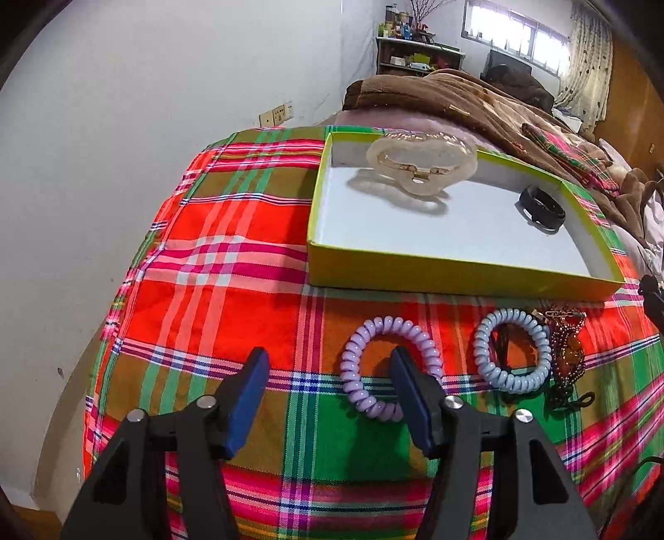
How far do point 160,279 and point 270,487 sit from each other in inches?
5.49

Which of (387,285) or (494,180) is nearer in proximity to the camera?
(387,285)

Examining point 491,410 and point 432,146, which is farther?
point 432,146

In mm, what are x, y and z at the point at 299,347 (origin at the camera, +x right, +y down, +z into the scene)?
(-14, 31, 124)

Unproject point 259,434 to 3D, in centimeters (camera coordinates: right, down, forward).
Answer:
(-3.1, 6.7, 9.9)

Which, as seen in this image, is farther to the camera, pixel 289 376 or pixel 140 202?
pixel 140 202

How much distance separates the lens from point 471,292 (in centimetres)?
13.5

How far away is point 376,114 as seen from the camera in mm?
380

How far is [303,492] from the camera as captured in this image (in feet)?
0.278

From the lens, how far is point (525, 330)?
11.9cm

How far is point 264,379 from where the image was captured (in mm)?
106

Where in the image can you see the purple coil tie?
(388, 368)

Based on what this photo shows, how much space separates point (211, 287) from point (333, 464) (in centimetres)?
11.5

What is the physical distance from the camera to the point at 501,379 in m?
0.100

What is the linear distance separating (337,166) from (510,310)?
7.39 inches

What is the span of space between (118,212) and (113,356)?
2.261ft

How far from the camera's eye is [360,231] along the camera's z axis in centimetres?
16.8

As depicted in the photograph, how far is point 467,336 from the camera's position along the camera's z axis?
0.126 m
